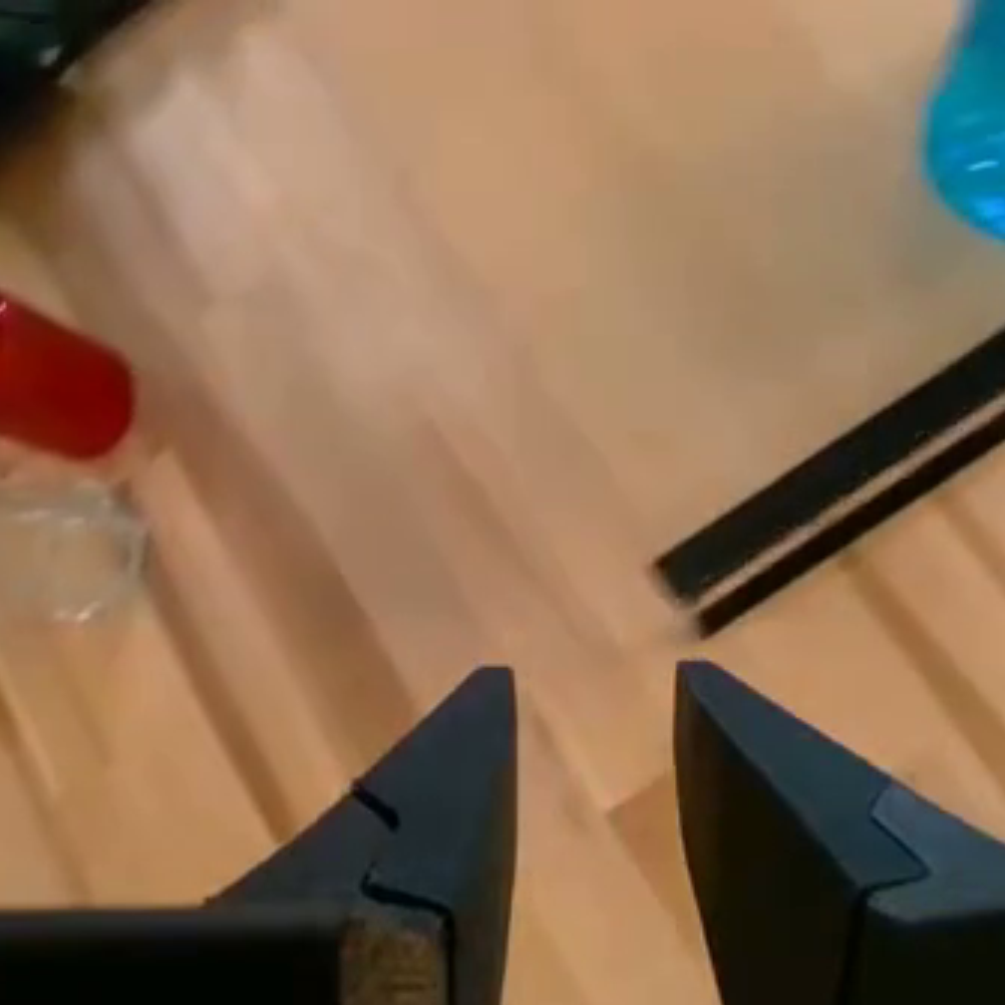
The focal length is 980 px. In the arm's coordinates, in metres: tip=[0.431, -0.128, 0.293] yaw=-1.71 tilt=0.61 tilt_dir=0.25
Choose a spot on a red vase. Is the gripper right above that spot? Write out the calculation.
Red vase: pixel (10, 372)
Going straight down, the gripper lands at: (717, 729)
Error right in the picture ≈ -0.276 m
Error up in the picture ≈ 0.142 m
Picture right, in the arm's axes = (cos(yaw), sin(yaw)) = (cos(-1.71), sin(-1.71)) = (-0.139, -0.990)
Picture up, in the arm's axes = (-sin(yaw), cos(yaw)) = (0.990, -0.139)
Move = error right × picture right + error up × picture up = -0.276 × (-0.139, -0.990) + 0.142 × (0.990, -0.139) = (0.179, 0.254) m
Goal = tip + move = (0.431, -0.128) + (0.179, 0.254) = (0.610, 0.126) m
Distance to move = √(0.179² + 0.254²) = 0.311 m
Lined up (within 0.02 m)? 0.311 ≥ 0.02, so no
